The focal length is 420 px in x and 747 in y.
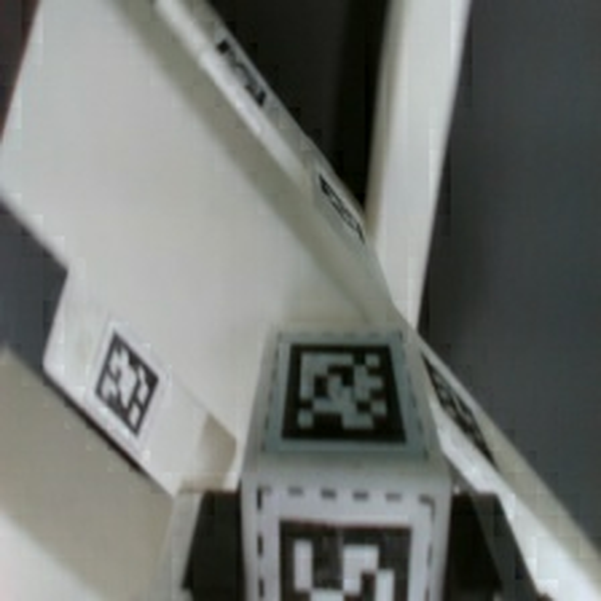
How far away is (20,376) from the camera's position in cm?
12.3

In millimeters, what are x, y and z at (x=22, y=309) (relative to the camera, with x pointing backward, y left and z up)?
(-194, 129, -4)

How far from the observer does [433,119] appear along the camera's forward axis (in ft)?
0.495

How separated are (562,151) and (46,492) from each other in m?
0.207

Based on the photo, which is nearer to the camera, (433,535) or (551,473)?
(433,535)

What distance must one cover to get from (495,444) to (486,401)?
0.111 m

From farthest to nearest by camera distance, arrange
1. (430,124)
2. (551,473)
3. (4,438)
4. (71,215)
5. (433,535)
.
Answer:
(551,473) > (430,124) > (4,438) > (71,215) > (433,535)

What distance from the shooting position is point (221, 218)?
0.086 meters

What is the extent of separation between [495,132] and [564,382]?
3.25 inches

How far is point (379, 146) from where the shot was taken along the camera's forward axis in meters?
0.167

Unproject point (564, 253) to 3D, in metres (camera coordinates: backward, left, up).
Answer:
(-0.197, -0.120, 0.011)

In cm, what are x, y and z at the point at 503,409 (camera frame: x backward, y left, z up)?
(-21.2, -9.9, -3.2)

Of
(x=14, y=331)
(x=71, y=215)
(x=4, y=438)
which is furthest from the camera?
(x=14, y=331)

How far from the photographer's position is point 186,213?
3.35 inches

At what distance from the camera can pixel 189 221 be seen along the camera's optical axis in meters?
0.085

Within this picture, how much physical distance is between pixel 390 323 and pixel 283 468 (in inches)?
1.55

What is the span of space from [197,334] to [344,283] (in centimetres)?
3.2

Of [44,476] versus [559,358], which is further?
[559,358]

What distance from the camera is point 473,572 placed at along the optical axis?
0.067 m

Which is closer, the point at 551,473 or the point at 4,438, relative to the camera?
the point at 4,438

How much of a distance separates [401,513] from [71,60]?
2.90 inches

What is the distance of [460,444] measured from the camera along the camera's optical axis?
95 millimetres

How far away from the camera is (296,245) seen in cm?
8.7
